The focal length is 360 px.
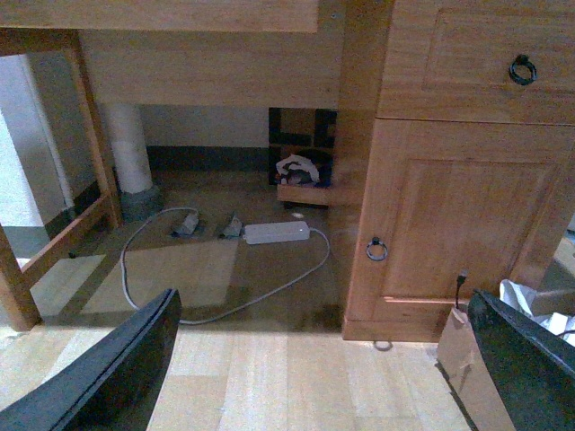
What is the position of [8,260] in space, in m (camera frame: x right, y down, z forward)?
(-0.621, 0.091, 0.787)

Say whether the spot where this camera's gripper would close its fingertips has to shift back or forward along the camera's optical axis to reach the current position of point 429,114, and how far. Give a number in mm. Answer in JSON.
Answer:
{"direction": "forward", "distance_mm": 456}

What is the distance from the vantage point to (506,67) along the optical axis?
527 mm

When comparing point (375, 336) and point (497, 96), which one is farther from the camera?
point (375, 336)

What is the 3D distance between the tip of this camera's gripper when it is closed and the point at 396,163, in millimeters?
540

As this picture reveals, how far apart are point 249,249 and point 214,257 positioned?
0.106 meters

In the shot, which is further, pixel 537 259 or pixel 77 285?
pixel 77 285

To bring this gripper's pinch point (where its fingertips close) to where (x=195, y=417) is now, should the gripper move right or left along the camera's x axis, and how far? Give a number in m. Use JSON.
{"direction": "left", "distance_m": 0.180}

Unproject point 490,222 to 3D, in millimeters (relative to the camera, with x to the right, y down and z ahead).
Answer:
(375, 4, 658)

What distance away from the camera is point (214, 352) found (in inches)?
30.81

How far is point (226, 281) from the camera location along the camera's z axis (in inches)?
37.92

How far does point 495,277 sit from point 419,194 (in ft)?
0.919

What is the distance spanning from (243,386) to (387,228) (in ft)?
1.394

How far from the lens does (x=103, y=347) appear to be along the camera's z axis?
0.075 metres

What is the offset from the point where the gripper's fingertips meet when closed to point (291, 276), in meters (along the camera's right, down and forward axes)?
(0.002, 0.131, 0.879)

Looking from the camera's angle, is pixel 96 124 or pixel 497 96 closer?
pixel 497 96

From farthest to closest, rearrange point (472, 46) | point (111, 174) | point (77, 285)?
point (111, 174), point (77, 285), point (472, 46)

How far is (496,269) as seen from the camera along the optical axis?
0.723m

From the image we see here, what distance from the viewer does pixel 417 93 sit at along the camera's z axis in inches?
21.10

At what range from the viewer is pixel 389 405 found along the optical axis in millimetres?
691

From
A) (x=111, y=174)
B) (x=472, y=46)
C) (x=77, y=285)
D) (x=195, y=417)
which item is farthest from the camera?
(x=111, y=174)

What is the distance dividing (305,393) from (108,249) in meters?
0.692

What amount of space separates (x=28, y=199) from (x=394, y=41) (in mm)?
983

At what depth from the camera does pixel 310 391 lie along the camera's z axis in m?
0.709

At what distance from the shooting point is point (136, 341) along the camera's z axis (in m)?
0.077

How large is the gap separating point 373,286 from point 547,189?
0.359 metres

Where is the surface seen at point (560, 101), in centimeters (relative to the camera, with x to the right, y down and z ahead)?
(42.0, -18.4, 54.6)
